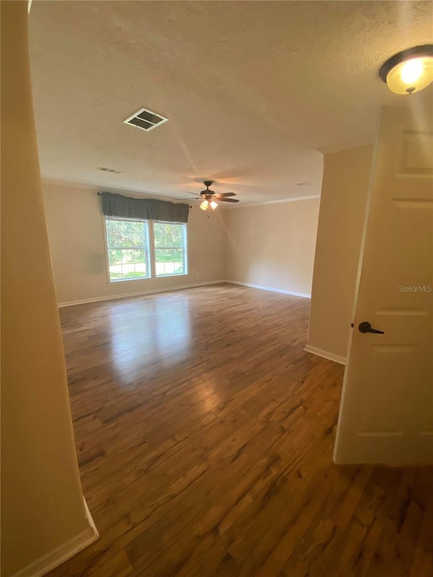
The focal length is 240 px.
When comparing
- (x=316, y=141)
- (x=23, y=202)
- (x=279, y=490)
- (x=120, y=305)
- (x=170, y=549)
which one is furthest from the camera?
(x=120, y=305)

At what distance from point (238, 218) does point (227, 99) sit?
18.7ft

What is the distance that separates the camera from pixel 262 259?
6.90 metres

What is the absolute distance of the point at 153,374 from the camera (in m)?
2.54

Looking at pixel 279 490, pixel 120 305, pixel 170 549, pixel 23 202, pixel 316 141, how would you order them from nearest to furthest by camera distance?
pixel 23 202 → pixel 170 549 → pixel 279 490 → pixel 316 141 → pixel 120 305

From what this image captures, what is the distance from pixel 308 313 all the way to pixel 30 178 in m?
4.62

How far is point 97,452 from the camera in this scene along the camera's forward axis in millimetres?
1628

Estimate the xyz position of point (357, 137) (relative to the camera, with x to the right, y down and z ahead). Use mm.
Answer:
(1358, -1452, 2268)

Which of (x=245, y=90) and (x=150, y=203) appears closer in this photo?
(x=245, y=90)

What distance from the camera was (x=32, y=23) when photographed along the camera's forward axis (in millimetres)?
1117

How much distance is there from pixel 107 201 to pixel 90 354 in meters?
3.58

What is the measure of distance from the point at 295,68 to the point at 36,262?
173cm

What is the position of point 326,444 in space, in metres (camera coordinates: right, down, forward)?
(0.79, 1.12, 1.69)

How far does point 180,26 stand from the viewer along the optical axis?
112cm

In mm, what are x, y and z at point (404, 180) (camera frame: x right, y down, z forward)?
(982, -560, 1228)

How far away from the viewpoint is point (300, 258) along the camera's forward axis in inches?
238

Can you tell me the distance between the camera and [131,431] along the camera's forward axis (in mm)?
1793

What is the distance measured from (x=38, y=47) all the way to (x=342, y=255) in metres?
2.89

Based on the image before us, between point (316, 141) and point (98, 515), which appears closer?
point (98, 515)

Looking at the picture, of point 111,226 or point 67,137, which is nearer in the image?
point 67,137

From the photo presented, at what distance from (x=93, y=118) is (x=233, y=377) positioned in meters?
2.74

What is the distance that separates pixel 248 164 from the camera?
325 centimetres

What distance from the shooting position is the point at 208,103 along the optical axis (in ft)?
5.82
